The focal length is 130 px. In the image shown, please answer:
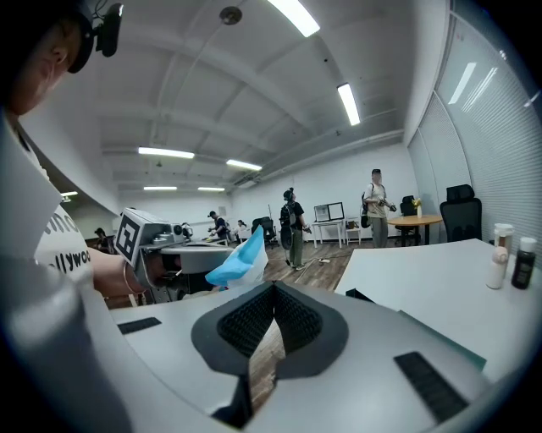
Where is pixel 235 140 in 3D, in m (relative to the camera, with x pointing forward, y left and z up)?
(3.404, 1.119, 2.246)

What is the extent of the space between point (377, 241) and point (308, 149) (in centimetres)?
344.9

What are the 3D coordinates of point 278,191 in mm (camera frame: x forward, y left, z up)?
(4999, -179, 985)

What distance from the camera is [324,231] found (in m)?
3.889

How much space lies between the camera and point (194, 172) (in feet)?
14.526

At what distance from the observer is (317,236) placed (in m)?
4.066

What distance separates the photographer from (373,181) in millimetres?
1999

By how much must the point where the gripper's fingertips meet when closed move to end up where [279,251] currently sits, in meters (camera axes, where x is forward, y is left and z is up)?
(3.677, -0.194, -1.007)

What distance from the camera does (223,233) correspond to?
3544 mm

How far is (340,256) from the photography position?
2500 mm

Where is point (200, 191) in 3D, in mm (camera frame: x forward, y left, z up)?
(5665, 3545, 1208)

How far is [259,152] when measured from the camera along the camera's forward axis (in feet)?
14.063

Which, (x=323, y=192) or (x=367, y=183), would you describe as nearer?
(x=367, y=183)

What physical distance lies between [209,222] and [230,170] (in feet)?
8.826

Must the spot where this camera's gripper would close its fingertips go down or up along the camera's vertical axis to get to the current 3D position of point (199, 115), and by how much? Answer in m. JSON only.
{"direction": "up", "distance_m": 2.312}

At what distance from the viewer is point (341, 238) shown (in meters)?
3.509

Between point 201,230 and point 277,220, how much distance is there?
11.780ft

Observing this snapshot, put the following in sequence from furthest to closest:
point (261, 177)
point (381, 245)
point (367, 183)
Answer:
point (261, 177) > point (367, 183) > point (381, 245)

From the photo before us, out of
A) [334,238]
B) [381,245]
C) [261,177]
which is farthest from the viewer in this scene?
[261,177]

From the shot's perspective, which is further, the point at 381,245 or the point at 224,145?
the point at 224,145

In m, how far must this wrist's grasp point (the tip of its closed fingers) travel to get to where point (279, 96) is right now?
3.296

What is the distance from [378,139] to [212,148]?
4.617 metres

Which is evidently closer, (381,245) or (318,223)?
(381,245)

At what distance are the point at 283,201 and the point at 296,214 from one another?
8.379ft

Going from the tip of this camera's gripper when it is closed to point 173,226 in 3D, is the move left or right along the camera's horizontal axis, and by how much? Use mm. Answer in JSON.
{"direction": "left", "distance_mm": 158}

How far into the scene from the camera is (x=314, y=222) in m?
3.518

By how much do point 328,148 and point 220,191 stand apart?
530.5 cm
